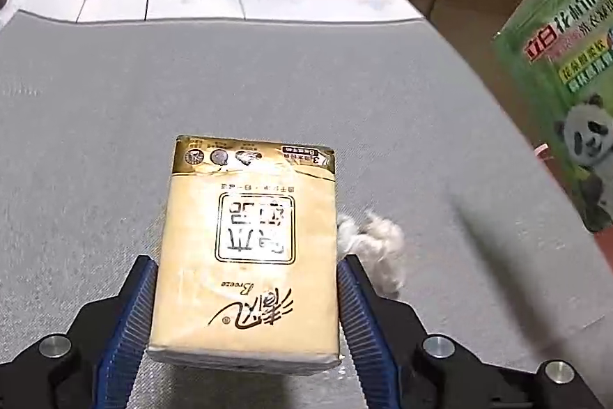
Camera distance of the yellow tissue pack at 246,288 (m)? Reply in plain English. Somewhere near 0.114 m.
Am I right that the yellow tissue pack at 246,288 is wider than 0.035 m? Yep
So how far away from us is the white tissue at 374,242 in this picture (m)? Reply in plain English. About 0.198 m.
